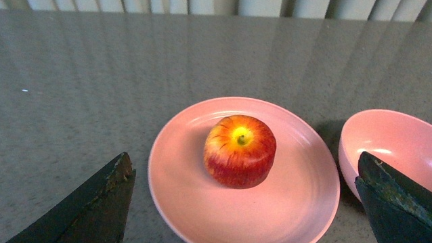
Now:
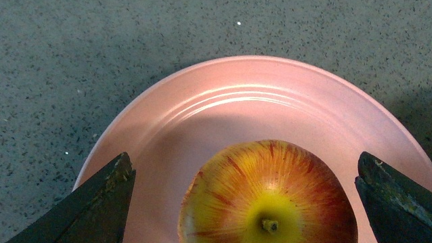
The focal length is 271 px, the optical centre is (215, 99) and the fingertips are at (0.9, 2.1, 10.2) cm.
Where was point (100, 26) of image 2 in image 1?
[158, 86]
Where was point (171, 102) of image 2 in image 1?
[197, 116]
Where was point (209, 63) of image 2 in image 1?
[216, 99]
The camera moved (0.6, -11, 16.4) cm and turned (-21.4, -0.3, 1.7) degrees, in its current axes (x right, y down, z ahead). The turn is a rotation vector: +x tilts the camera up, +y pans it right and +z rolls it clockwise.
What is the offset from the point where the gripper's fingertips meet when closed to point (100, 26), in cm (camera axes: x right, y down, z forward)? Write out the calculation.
Match in image 1: (158, 86)
Lens distortion: small
Corrected for the turn = (158, 86) rotated by (21.4, 0.3, -1.7) degrees = (152, -20)
Parallax in x = 152 - 100 = 52 px
Pixels from centre = 152 - 215 = -63 px
Depth = (focal length × move right - pixels from centre × move ahead) / parallax = (271 × 0.6 - (-63) × 16.4) / 52 = (162.6 - (-1033.2)) / 52 = 1195.8 / 52 = 23.0 cm
Right of the camera = (x - centre x) × depth / focal length = (100 - 215) × 23.0 / 271 = -9.8 cm
Down from the camera = (y - centre y) × depth / focal length = (26 - 99) × 23.0 / 271 = -6.2 cm
Offset = (right, down, depth) - fingertips = (-9.8, -6.2, 23.0) - (0.9, 2.1, 10.2) = (-10.7, -8.3, 12.8) cm
Between the fingers? no
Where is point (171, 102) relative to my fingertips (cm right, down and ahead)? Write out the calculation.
Match in image 1: (197, 116)
Lens distortion: small
Corrected for the turn = (197, 116) rotated by (21.4, 0.3, -1.7) degrees = (197, 13)
Parallax in y = 13 - 102 = -89 px
Pixels from centre = 13 - 99 = -86 px
Depth = (focal length × move down - pixels from centre × move ahead) / parallax = (271 × (-11) - (-86) × 16.4) / (-89) = (-2981 - (-1410.4)) / (-89) = -1570.6 / (-89) = 17.6 cm
Right of the camera = (x - centre x) × depth / focal length = (171 - 215) × 17.6 / 271 = -2.9 cm
Down from the camera = (y - centre y) × depth / focal length = (102 - 99) × 17.6 / 271 = 0.2 cm
Offset = (right, down, depth) - fingertips = (-2.9, 0.2, 17.6) - (0.9, 2.1, 10.2) = (-3.8, -1.9, 7.4) cm
Between the fingers? no
